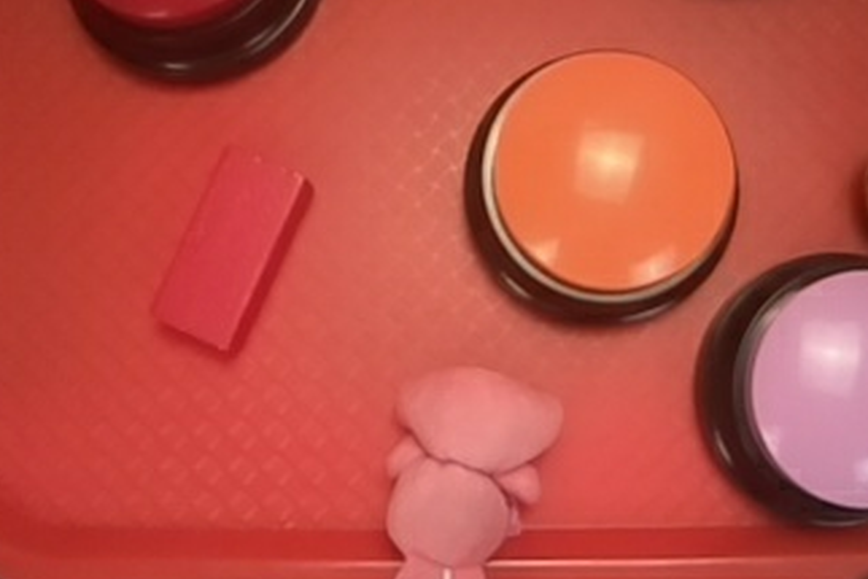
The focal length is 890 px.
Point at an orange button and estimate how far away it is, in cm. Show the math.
Pixel: (602, 179)
Edge pixels: (477, 146), (735, 216)
Size in the image = √((735 - 477)² + (216 - 146)²) = 267 px
Real size ≈ 7.8 cm
Depth = focal length × real size / size in the image = 890 × 7.8 / 267 = 26.0 cm
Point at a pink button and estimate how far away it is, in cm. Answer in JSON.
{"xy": [858, 381], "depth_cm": 25.7}
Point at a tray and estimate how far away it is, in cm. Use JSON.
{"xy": [4, 464], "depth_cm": 28.4}
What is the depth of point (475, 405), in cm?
26.1
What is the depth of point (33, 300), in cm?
28.6
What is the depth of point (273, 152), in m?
0.289
